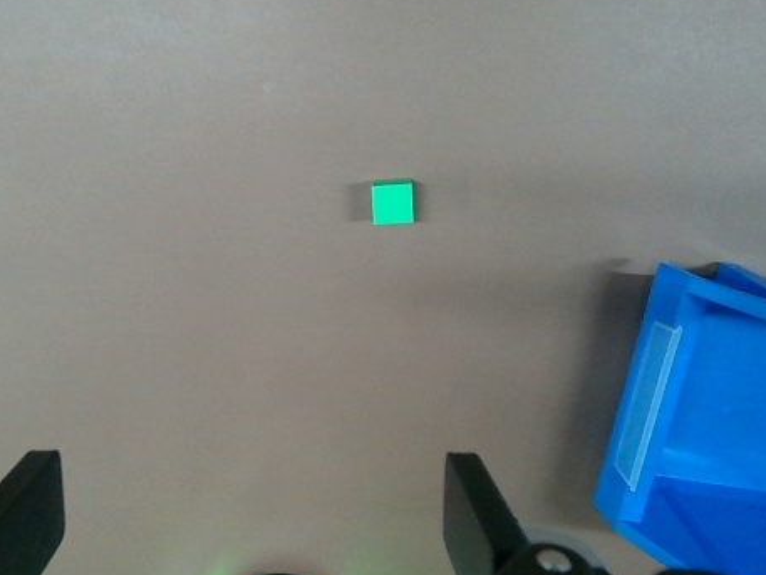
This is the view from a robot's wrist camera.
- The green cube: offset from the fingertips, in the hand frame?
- That's 96 millimeters right, 73 millimeters up and 419 millimeters forward.
